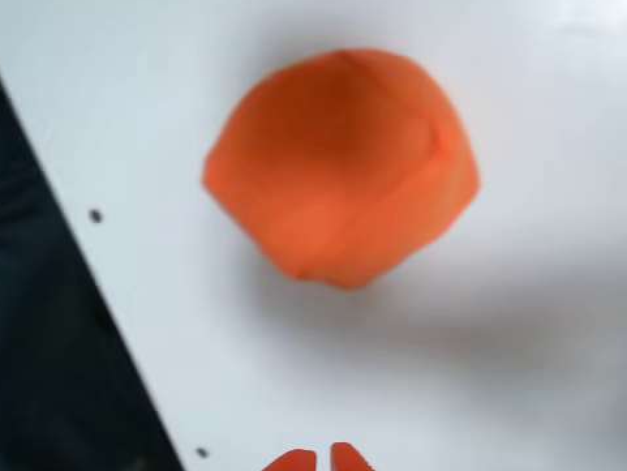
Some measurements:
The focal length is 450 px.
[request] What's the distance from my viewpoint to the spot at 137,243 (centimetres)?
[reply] 25.9
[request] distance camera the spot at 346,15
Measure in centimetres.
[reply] 18.1
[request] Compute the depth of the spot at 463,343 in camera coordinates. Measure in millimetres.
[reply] 229
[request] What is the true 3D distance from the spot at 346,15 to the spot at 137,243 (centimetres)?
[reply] 16.7
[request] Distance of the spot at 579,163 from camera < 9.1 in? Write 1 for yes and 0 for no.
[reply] 1
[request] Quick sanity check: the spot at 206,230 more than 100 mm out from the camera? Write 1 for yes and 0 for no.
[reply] 1
